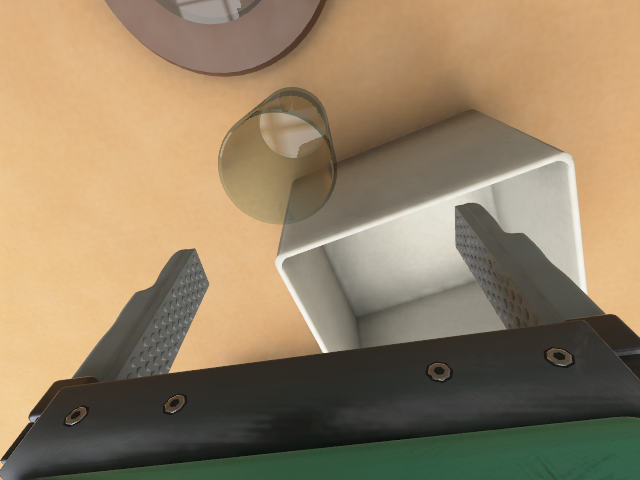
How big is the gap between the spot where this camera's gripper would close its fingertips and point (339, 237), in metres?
0.089

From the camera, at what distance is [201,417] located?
69 millimetres

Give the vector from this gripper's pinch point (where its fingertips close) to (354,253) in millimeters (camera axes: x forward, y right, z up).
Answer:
(273, 38, -13)

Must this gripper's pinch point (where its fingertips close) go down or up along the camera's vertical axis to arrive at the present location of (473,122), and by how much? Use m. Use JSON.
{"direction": "up", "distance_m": 0.105}

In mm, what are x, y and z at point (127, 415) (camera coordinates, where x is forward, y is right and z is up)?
(73, -37, -34)

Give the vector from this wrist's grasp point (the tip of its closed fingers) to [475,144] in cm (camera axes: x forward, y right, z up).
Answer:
(12.1, 11.5, 7.5)

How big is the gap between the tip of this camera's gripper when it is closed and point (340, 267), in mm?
284

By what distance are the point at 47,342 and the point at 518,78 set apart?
2.113ft

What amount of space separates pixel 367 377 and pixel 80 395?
0.061 m

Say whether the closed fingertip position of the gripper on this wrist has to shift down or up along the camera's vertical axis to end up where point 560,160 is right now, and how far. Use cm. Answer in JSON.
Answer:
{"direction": "up", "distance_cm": 5.1}

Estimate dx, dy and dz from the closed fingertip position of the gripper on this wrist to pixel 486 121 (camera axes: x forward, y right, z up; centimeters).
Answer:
(15.3, 13.8, 10.2)

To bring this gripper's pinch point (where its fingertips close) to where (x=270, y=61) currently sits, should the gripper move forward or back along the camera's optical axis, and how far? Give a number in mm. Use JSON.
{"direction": "forward", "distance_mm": 159}

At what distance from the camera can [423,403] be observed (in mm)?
63

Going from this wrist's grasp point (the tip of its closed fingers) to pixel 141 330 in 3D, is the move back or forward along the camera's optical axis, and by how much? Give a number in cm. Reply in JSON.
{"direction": "back", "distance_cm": 4.6}

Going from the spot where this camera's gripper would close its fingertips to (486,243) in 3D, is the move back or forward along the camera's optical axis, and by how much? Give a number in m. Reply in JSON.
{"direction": "back", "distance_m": 0.039}

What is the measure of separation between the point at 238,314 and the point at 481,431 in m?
0.452

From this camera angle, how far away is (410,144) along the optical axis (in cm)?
34.4

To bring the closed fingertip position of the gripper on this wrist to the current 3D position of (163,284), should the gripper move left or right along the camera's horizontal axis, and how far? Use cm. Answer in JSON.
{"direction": "left", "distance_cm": 6.0}

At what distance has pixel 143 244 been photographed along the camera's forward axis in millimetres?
439

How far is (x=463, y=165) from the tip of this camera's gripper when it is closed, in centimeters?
14.9
